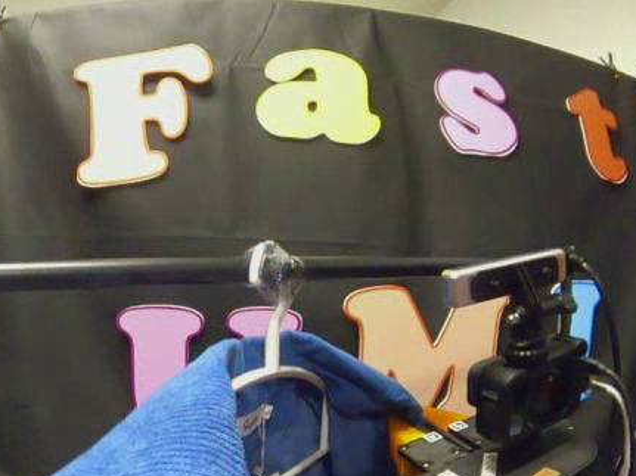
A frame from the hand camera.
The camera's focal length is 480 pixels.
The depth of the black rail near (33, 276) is 21.6 centimetres.
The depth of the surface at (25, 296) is 68.1 centimetres.
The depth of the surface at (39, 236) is 71.9 centimetres.
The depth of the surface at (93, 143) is 76.6 centimetres.
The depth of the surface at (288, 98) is 84.4 centimetres.
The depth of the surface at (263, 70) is 84.8 centimetres.
